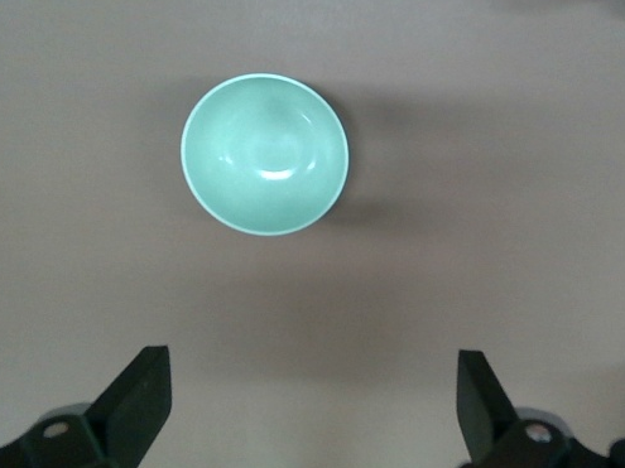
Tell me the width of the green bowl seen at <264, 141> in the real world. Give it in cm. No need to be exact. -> I'd put it at 14 cm.
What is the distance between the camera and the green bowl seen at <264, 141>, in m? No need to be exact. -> Depth: 0.44 m.
